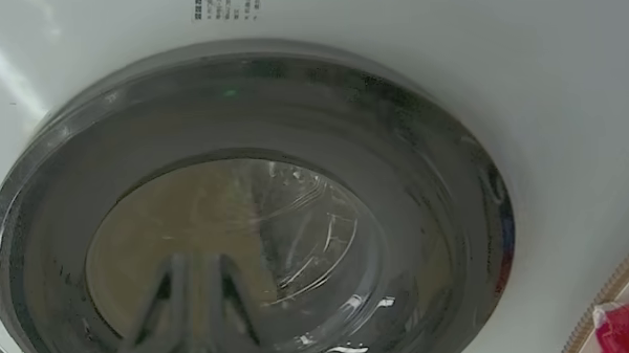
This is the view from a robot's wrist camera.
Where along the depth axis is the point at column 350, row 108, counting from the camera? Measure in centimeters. 38.9 centimeters
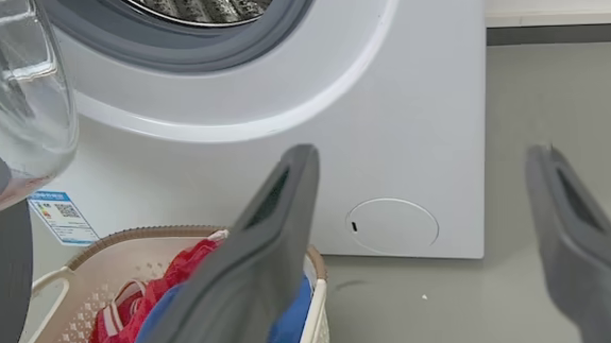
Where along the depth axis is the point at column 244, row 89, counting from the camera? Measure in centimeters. 57.3 centimeters
